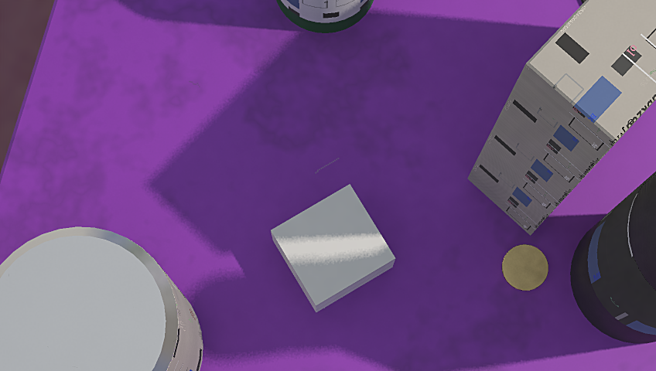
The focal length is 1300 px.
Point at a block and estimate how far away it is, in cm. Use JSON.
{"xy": [333, 248], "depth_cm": 56.2}
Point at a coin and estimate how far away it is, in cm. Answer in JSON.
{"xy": [524, 267], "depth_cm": 58.6}
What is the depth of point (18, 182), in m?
0.595
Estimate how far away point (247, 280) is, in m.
0.586
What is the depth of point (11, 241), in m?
0.589
